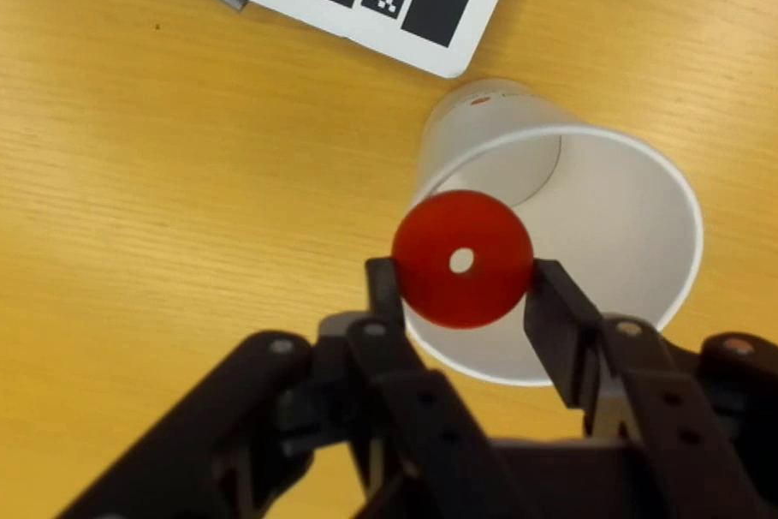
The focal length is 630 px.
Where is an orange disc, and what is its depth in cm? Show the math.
Pixel: (455, 291)
Endpoints: (449, 191), (479, 327)
Span in the image = √((479 - 449)² + (327 - 191)²) = 139 px
Real span ≈ 3.7 cm
Distance from the camera = focal length · real span / span in the image = 630 · 3.7 / 139 = 16.8 cm
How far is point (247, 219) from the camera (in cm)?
30.4
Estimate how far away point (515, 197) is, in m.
0.29
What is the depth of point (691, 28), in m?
0.26
